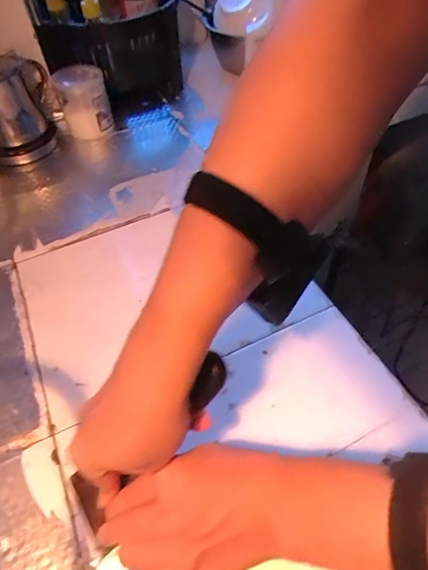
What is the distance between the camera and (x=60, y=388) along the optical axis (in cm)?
41.2

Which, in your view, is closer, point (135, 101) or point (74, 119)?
point (74, 119)

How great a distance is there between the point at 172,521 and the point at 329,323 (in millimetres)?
271

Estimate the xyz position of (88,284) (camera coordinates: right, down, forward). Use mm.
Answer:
(-183, 0, 573)

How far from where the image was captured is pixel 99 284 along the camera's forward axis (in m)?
0.58

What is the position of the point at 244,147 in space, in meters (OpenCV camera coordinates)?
(0.018, -0.080, 0.228)

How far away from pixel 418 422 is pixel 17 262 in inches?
19.87

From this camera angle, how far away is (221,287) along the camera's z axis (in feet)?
0.76

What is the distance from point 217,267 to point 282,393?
220mm

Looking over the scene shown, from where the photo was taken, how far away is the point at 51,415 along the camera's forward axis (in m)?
0.40

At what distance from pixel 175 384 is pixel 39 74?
0.67 m

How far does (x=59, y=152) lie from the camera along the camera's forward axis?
0.70 metres

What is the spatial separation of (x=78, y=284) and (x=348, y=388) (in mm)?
383

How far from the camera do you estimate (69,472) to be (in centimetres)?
35.9

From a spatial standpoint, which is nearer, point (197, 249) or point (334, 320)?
point (197, 249)

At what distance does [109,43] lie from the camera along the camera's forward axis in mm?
682

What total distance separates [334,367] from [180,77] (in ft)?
2.32

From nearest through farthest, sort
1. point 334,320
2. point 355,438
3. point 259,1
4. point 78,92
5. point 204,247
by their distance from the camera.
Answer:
point 204,247
point 355,438
point 334,320
point 78,92
point 259,1

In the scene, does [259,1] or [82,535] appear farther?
[259,1]

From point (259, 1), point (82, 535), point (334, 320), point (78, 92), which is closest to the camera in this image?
point (82, 535)

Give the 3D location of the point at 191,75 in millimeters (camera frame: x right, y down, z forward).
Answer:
(-51, -465, 875)

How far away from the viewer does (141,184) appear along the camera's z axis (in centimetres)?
61.5

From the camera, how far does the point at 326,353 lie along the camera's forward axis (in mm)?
432
